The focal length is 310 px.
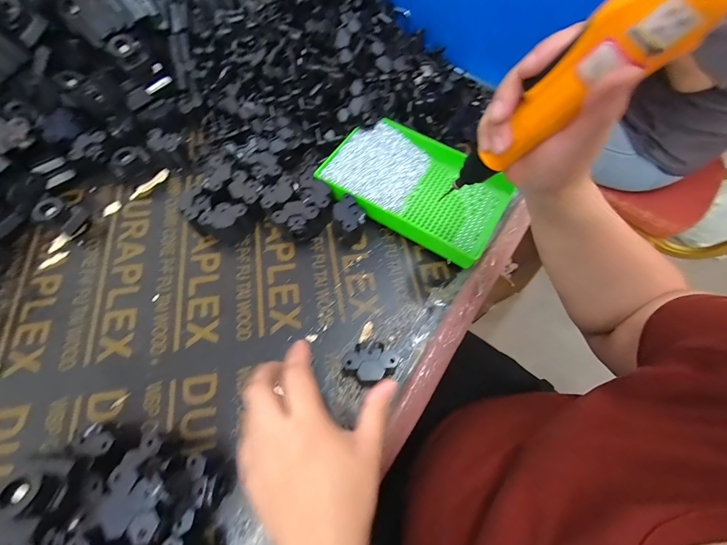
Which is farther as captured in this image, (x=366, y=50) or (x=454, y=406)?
(x=454, y=406)

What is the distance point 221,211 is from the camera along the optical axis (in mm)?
399

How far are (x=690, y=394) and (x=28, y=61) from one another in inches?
31.51

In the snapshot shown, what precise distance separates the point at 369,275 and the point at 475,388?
302 mm

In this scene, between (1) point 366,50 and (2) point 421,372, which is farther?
(1) point 366,50

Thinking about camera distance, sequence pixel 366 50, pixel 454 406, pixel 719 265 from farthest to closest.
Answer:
pixel 719 265
pixel 454 406
pixel 366 50

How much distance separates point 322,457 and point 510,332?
1025mm

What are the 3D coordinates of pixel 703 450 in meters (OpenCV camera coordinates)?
(0.196, 0.103, 0.180)

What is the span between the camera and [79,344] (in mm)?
365

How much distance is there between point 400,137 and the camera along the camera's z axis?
1.526 ft

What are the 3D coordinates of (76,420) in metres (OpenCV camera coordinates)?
(-0.302, 0.155, 0.328)

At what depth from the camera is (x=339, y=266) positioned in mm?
412

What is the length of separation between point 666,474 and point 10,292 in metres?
0.654

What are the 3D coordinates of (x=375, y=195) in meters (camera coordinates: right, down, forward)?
(0.016, -0.105, 0.428)

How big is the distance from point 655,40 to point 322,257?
34.3cm

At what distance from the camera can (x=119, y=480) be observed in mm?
244

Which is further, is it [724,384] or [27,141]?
[27,141]

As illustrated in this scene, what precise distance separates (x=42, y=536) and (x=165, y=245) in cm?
30.2

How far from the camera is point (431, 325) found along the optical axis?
0.378m

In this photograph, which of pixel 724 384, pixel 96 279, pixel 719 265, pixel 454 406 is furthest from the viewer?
pixel 719 265

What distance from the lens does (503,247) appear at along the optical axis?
0.418 meters

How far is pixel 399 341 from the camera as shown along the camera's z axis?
14.68 inches

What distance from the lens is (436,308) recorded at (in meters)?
0.387
